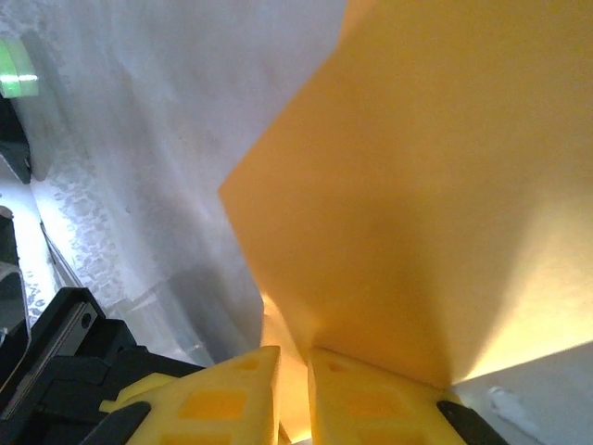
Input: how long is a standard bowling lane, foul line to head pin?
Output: 60 feet (about 18.3 m)
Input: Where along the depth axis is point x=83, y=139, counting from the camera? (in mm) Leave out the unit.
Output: 209
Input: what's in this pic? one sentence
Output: A wrist-camera view of yellow gripper fingers at a large orange sheet that looks like folded paper, over a greyish surface, with a shiny green item and some dark objects at the left edge.
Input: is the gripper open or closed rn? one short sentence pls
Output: The gripper is nearly closed, with only a narrow gap between the fingertips.
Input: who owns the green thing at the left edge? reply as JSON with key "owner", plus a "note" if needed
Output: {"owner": null, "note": "can't tell who owns it from a photo"}
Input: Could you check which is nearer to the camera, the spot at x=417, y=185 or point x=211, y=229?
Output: spot at x=417, y=185
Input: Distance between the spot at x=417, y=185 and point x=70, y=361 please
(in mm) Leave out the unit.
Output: 126
